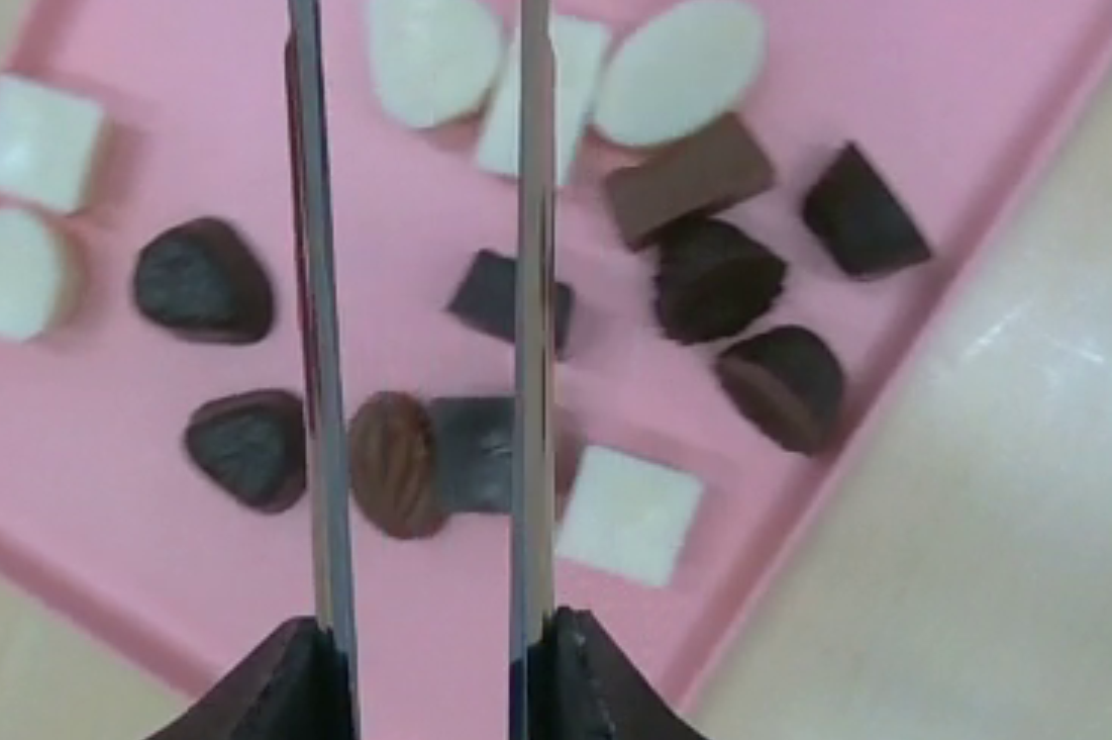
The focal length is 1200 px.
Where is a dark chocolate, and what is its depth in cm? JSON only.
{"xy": [852, 210], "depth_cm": 24.1}
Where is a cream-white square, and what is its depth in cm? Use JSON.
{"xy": [37, 159], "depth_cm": 28.0}
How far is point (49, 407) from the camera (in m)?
0.304
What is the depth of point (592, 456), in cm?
26.5
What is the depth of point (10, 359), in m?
0.304
